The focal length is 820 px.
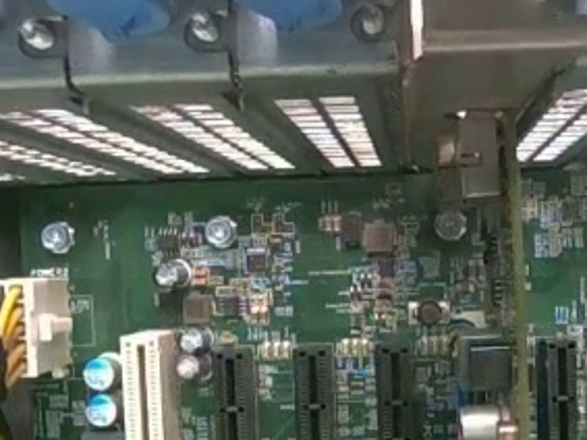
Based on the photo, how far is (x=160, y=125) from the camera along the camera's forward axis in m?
0.138

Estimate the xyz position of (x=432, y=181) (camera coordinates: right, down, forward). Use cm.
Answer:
(3.6, -1.0, 20.8)

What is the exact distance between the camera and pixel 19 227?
0.224 meters

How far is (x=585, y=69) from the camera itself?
102 millimetres

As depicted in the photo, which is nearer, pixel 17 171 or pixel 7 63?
pixel 7 63

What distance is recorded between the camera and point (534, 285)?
20.3 cm

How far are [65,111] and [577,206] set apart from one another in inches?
5.12

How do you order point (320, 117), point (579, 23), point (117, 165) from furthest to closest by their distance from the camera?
point (117, 165), point (320, 117), point (579, 23)

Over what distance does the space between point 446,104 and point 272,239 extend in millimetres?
95

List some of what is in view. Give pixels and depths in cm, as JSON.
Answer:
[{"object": "green motherboard", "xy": [372, 314], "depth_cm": 20.9}]

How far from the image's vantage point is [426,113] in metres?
0.130

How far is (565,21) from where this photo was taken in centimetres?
9.9

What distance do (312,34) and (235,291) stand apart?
0.119 metres

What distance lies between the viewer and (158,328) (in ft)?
0.711

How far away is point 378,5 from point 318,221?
0.113 meters

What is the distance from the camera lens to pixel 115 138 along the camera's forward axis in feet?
0.493

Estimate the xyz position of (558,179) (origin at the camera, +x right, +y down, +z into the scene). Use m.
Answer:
(0.068, -0.011, 0.203)

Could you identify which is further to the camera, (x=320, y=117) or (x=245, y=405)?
(x=245, y=405)
